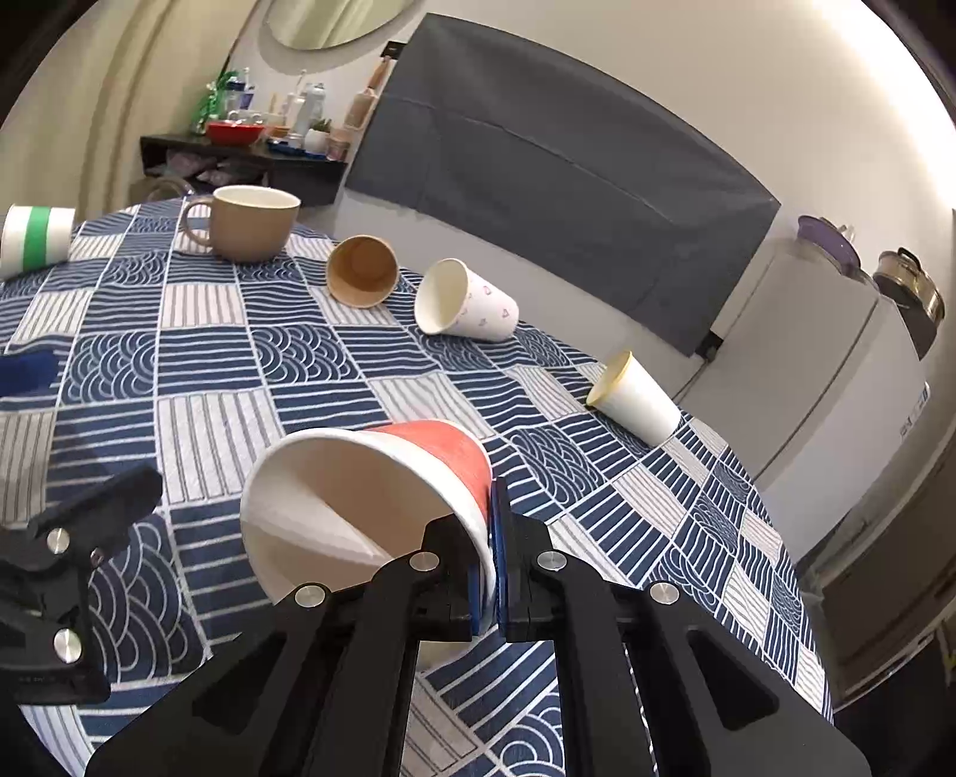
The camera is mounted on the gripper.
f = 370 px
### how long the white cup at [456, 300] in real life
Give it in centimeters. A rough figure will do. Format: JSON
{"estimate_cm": 10}

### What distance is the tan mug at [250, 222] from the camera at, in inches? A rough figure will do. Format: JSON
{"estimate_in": 11}

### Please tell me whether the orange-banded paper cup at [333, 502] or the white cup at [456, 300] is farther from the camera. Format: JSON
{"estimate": "white cup"}

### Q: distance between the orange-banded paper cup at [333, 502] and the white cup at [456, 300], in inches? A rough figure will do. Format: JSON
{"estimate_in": 10}

